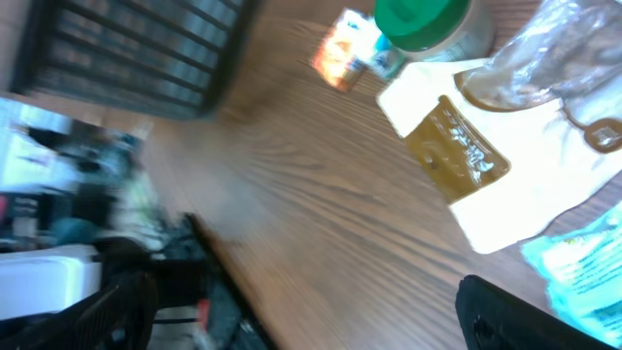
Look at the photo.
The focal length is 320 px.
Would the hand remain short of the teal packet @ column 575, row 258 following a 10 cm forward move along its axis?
No.
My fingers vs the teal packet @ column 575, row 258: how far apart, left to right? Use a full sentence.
For the fingers to line up with the teal packet @ column 575, row 258, the hand should shift 14.6 cm to the right.
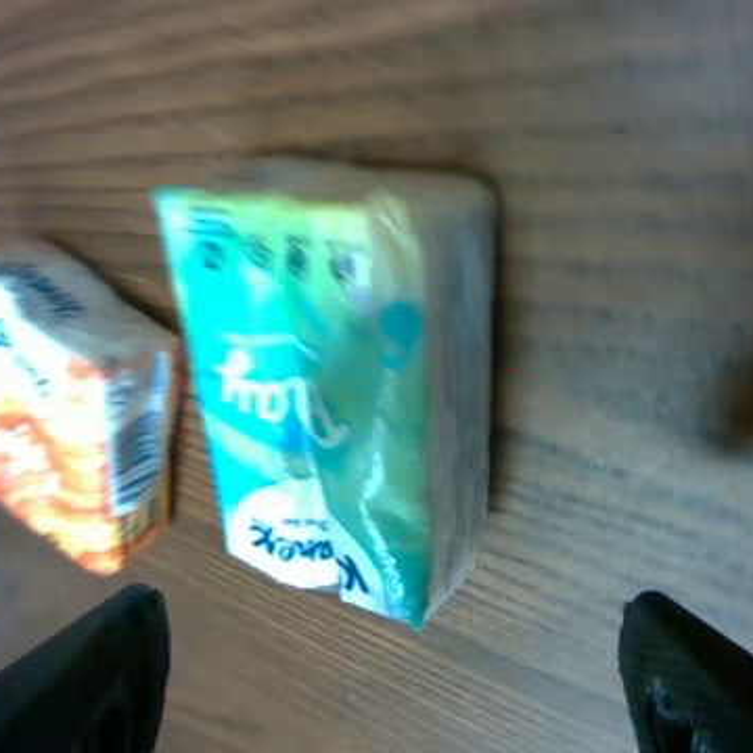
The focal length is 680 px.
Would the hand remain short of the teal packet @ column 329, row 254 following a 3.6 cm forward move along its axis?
No.
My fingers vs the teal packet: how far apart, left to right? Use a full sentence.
For the fingers to line up with the teal packet, the hand should shift 1.0 cm to the left.
